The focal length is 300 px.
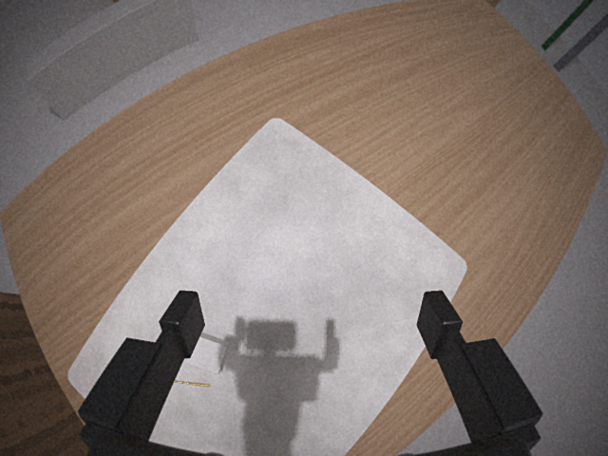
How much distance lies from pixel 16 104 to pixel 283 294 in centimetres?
216.8

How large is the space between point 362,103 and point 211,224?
0.29 meters

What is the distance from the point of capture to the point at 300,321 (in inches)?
13.28

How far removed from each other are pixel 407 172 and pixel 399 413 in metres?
0.34

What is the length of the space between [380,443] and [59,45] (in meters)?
1.76

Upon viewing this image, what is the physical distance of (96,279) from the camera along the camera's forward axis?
31.6cm

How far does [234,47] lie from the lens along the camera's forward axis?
4.423 feet

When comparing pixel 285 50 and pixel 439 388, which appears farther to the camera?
pixel 285 50

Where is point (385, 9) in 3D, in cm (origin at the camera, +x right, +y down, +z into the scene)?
(17.7, -47.8, 50.3)

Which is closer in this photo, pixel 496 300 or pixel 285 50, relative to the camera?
pixel 496 300

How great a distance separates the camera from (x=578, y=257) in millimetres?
1319

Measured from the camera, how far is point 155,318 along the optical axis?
12.45 inches

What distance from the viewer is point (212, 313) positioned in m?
0.33

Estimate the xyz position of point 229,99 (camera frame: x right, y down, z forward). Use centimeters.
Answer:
(-11.0, -19.0, 39.9)

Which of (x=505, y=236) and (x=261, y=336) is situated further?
(x=505, y=236)

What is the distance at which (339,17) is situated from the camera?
0.47m

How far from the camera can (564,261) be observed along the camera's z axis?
4.246 feet
